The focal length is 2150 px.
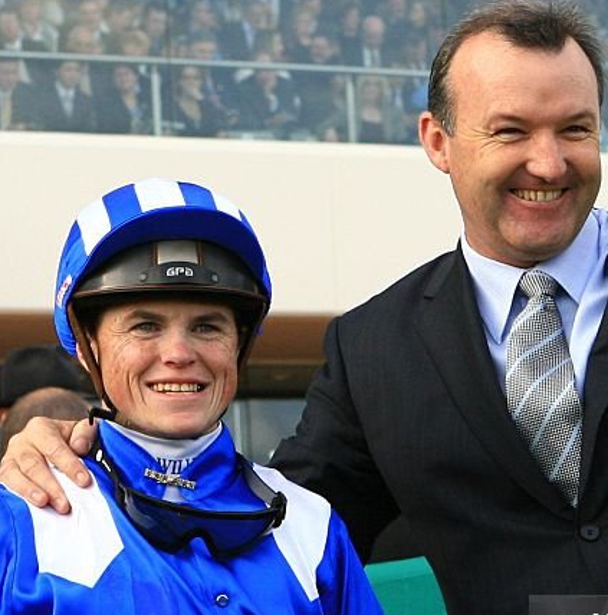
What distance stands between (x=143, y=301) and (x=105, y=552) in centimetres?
31

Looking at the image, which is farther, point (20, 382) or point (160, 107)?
point (160, 107)

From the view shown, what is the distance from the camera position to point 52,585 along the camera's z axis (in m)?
2.30

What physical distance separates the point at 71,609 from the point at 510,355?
28.9 inches

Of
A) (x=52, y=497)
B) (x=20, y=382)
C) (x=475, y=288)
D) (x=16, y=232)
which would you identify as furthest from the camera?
(x=16, y=232)

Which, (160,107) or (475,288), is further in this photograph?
(160,107)

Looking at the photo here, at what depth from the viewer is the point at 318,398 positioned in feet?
9.69

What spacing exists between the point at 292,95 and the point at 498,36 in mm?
12139

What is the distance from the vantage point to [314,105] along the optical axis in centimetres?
1487

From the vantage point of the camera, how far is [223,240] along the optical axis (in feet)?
8.26

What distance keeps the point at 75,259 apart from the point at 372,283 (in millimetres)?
12157

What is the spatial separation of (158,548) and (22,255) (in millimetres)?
11443

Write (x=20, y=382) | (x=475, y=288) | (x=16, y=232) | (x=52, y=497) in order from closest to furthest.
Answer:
(x=52, y=497) < (x=475, y=288) < (x=20, y=382) < (x=16, y=232)

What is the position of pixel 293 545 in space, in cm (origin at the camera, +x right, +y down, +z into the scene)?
(-1, 27, 247)

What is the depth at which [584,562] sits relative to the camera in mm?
2580

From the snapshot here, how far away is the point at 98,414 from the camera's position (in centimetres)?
253

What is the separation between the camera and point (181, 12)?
14794 millimetres

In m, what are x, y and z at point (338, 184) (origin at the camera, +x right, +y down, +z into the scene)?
(0.23, -0.83, 14.60)

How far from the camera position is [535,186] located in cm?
271

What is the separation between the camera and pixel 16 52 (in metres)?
14.1

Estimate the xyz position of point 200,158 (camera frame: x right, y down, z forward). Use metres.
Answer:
(-0.68, -0.98, 14.25)

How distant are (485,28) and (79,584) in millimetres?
924

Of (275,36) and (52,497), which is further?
(275,36)
